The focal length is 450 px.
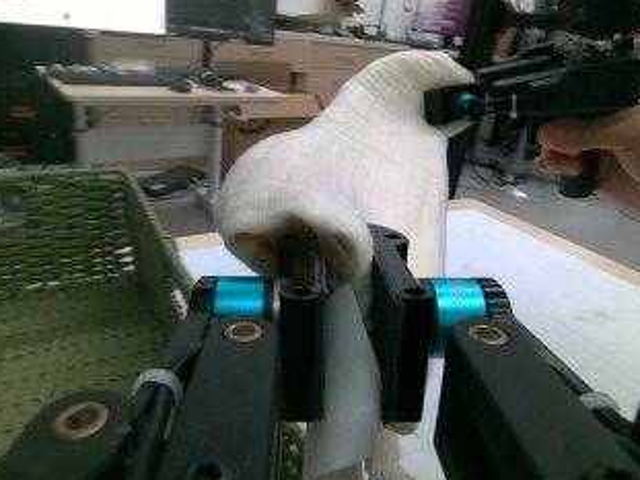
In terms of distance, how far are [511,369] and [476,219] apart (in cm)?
73.4

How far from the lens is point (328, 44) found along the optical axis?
288.5 cm

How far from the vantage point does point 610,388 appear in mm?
412

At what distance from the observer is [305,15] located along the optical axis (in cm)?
295.2

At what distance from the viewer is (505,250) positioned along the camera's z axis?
65.9cm

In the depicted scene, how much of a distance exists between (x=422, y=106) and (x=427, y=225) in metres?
0.132

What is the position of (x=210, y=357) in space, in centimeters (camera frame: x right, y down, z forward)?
(-1.6, 1.7, 6.4)

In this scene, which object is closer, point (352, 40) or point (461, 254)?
point (461, 254)

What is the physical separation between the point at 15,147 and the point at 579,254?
2.767 metres

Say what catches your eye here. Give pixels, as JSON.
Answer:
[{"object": "fabric", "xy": [352, 169]}]

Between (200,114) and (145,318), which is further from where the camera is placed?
(200,114)

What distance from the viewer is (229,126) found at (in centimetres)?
246.4

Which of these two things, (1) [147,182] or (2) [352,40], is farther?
(2) [352,40]

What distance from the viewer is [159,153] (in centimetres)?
198.1

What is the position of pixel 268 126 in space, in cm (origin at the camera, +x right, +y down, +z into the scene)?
(-29.8, -64.9, 255.2)

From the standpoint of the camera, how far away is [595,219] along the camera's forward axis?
9.588ft

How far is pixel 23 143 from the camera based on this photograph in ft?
7.817
